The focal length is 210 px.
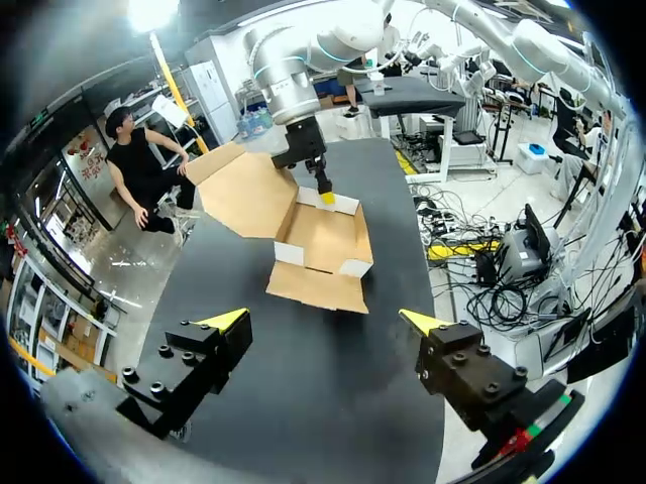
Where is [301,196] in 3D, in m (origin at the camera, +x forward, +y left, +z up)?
(0.458, 0.051, 0.089)

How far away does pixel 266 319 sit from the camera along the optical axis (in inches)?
14.64

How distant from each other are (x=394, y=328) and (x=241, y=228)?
0.276 meters

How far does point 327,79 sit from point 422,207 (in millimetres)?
3543

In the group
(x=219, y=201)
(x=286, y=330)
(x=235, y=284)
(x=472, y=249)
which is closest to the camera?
(x=219, y=201)

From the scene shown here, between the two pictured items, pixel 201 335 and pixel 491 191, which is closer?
pixel 201 335

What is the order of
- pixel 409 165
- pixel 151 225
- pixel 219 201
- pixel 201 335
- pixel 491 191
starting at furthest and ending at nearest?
pixel 409 165 → pixel 491 191 → pixel 151 225 → pixel 219 201 → pixel 201 335

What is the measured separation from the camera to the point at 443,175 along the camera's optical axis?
1550 mm

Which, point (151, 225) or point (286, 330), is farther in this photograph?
point (151, 225)

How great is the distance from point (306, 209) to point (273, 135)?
11.025 feet

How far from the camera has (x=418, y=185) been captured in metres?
1.633

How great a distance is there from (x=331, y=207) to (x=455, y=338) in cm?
42.1

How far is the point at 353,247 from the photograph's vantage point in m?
0.399

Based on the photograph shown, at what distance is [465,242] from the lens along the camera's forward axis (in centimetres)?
114.1

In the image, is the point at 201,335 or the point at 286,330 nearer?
the point at 201,335

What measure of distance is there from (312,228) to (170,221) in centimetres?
171.7

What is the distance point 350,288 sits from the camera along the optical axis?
30.4cm

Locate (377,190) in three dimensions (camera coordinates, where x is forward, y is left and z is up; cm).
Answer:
(54.2, -13.8, 12.3)

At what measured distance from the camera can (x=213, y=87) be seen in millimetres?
3030

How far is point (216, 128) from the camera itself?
3.327m

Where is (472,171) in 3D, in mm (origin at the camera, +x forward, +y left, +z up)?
(1605, -1409, 617)

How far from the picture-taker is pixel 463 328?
71mm

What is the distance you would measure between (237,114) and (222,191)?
476.4cm
